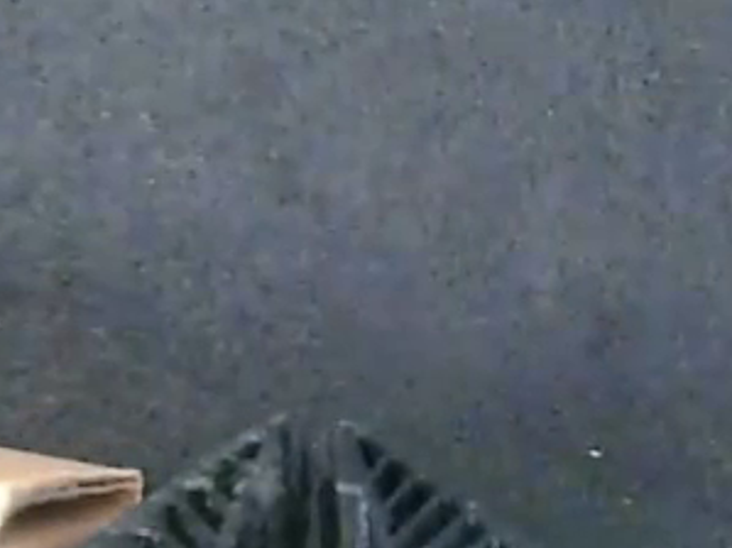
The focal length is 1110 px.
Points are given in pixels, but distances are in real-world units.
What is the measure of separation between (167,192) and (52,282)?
1.9 cm

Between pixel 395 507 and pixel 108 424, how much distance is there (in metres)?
0.048

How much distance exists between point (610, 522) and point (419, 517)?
39 millimetres

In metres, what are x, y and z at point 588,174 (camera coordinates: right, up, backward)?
(0.029, 0.013, -0.147)

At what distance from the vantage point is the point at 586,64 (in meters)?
0.149

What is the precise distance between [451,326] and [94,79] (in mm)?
59

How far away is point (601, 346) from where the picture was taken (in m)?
0.143

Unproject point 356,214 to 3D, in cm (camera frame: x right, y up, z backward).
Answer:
(-0.1, 0.8, -14.7)

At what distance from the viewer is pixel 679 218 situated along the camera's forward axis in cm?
14.5

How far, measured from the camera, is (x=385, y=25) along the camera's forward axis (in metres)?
0.151

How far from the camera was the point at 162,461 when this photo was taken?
144 mm

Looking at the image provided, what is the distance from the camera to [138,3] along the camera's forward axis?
153 mm

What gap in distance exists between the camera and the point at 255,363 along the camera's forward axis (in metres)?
0.145

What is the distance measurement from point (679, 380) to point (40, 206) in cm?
8.7

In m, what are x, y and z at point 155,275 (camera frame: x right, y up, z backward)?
(-0.028, 0.000, -0.148)

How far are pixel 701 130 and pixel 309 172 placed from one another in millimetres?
52

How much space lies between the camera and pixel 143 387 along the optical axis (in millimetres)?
146

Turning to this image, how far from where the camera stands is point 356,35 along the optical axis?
15.1 cm
